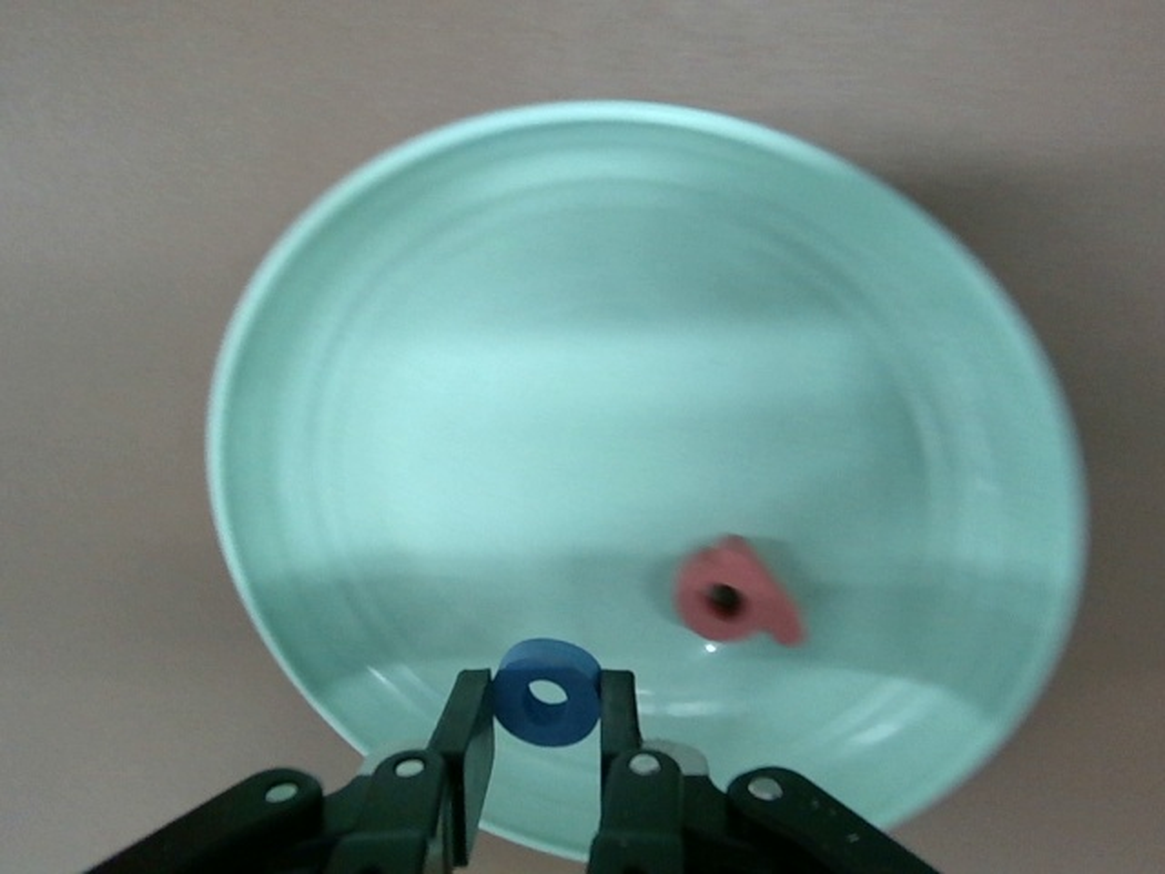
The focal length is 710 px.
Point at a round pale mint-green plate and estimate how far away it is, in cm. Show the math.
Location: (547, 310)
Edge pixels: (212, 393), (1084, 506)
Span in pixels = √((1084 - 212)² + (506 - 393)²) = 879 px
Physical span ≈ 18.5 cm
Depth = focal length · physical span / span in pixels = 710 · 18.5 / 879 = 14.9 cm
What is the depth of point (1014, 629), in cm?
15.4
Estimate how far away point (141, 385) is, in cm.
20.0
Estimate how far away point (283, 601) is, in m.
0.189
